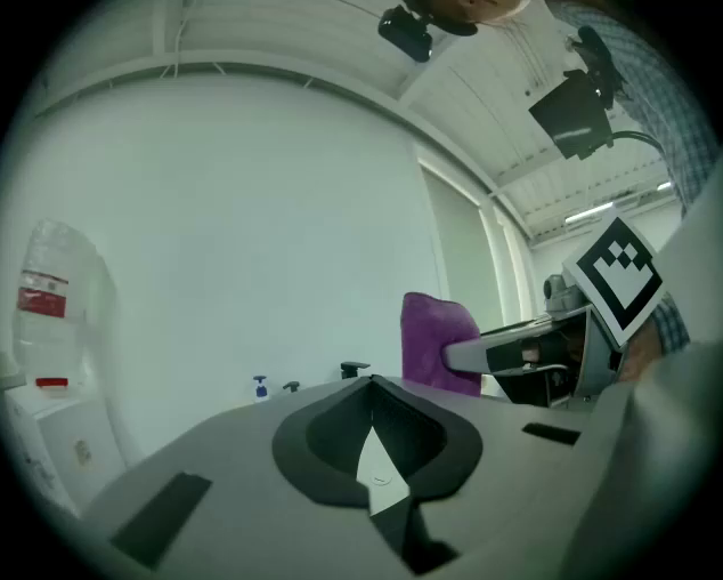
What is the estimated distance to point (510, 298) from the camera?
205.9 cm

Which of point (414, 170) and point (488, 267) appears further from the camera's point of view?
point (488, 267)

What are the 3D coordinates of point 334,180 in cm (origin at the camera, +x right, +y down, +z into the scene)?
(-12.7, -51.5, 72.9)

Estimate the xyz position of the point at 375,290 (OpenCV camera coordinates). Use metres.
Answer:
(0.060, 0.002, 0.722)

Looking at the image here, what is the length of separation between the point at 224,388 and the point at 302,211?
2.214 ft

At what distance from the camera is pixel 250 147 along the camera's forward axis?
1.818ft

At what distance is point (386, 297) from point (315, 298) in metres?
0.307

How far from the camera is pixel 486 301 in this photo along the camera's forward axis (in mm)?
1649

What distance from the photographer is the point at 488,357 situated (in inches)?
4.54

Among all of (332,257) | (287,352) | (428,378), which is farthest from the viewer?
(332,257)

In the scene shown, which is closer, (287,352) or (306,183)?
(287,352)

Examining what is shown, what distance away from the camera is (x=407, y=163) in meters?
1.069

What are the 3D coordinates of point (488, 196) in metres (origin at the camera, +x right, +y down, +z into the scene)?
(1.884, -1.381, 2.024)

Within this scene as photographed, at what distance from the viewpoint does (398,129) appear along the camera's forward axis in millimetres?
1162

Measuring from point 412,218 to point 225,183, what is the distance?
931 mm

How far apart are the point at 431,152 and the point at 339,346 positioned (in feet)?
6.415

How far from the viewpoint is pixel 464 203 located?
6.128 feet

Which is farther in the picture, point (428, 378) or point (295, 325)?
point (295, 325)

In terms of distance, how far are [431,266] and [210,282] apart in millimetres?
1010

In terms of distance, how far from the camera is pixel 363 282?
2.297 feet

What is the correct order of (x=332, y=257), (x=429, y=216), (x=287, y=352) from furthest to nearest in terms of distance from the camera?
(x=429, y=216), (x=332, y=257), (x=287, y=352)

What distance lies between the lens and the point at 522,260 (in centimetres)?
259.3

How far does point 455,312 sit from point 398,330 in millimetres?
596
